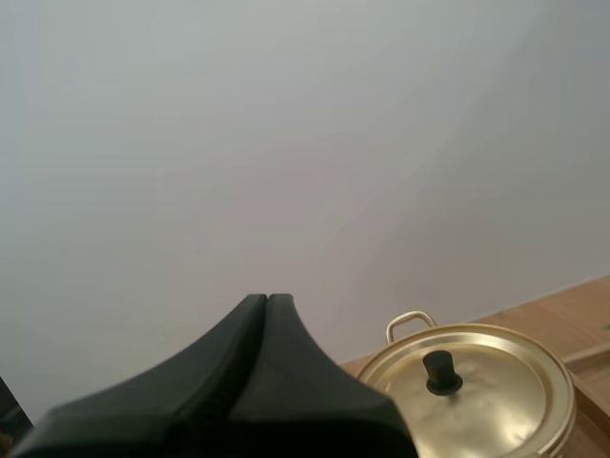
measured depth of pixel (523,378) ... 10.9 inches
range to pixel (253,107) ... 17.4 inches
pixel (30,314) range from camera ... 19.5 inches
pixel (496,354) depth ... 12.3 inches
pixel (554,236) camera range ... 18.9 inches
